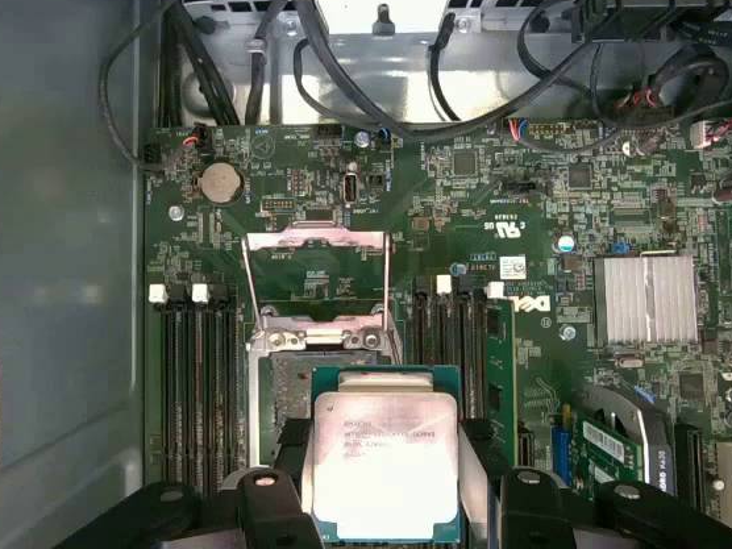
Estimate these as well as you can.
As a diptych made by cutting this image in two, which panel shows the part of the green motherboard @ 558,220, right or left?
right
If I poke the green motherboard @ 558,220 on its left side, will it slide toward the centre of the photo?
no
